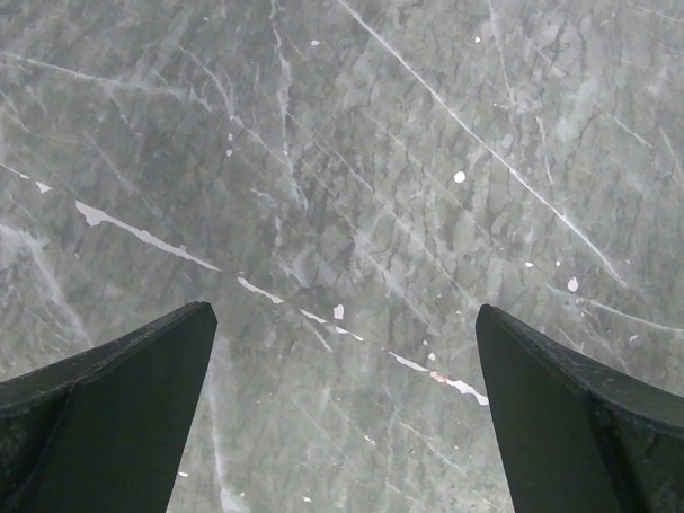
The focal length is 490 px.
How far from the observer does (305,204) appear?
0.301 metres

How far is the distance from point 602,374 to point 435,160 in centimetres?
23.1

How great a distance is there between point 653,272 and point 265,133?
25.5 cm

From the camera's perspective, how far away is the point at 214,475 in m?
0.274

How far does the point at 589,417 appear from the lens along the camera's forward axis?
0.075 m

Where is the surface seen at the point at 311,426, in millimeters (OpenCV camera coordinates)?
(-17, 97, 277)

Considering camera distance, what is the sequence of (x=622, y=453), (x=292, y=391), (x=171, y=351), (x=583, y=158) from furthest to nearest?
(x=583, y=158) > (x=292, y=391) > (x=171, y=351) > (x=622, y=453)

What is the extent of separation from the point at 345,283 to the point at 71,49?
0.239 metres

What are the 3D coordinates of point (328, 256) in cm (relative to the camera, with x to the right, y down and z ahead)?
(-0.8, 0.0, 29.5)

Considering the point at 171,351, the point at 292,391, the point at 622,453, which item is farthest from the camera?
the point at 292,391

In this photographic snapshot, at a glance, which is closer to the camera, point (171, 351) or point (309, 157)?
point (171, 351)

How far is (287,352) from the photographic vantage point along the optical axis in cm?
28.5

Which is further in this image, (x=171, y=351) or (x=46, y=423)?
(x=171, y=351)

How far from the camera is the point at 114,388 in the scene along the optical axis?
0.094m

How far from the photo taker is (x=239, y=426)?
0.913 feet

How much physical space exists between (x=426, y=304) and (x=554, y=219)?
0.097 m

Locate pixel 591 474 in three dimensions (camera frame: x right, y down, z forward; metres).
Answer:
(0.039, 0.034, 0.075)

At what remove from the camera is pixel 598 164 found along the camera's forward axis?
300mm

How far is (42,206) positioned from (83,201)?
0.085 ft

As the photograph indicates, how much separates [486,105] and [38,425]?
11.84 inches

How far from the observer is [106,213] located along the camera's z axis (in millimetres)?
304

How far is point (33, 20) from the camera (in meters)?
0.331

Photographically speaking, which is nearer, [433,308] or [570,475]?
[570,475]
